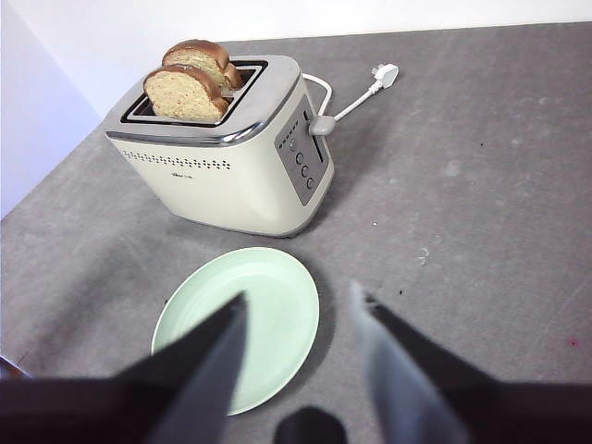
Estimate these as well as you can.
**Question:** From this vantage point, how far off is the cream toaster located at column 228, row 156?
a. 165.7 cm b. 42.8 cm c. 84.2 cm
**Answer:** b. 42.8 cm

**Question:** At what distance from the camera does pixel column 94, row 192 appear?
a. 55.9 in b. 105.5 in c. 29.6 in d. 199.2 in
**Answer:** c. 29.6 in

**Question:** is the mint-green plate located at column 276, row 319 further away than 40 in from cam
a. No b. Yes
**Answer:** a. No

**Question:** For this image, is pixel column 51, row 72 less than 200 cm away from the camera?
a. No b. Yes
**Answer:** b. Yes

